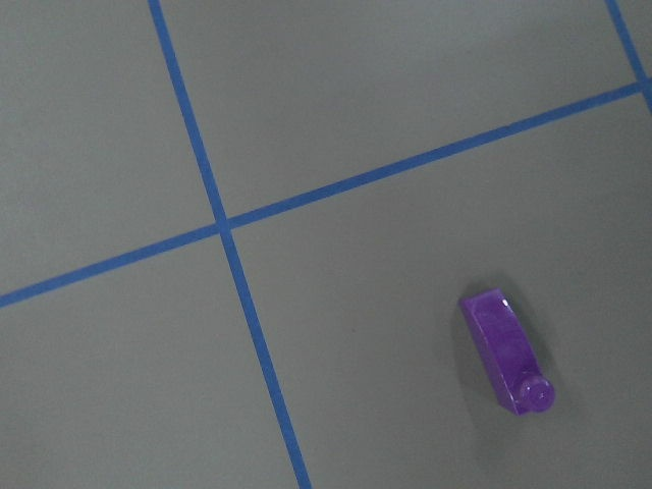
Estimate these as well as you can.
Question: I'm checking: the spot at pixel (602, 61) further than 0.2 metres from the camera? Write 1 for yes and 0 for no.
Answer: 1

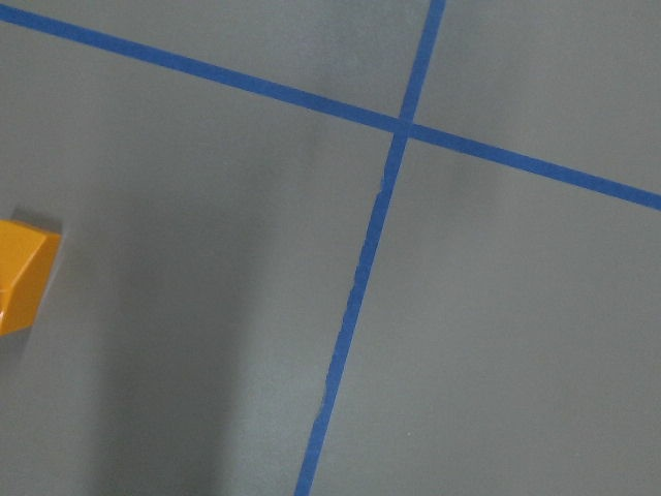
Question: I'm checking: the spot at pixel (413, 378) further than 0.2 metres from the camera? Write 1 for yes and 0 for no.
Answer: 1

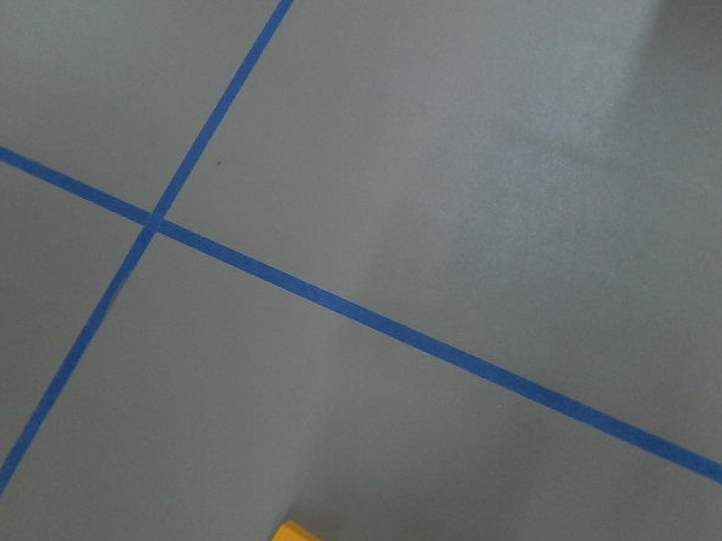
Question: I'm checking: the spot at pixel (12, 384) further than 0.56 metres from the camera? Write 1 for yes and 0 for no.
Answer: 0

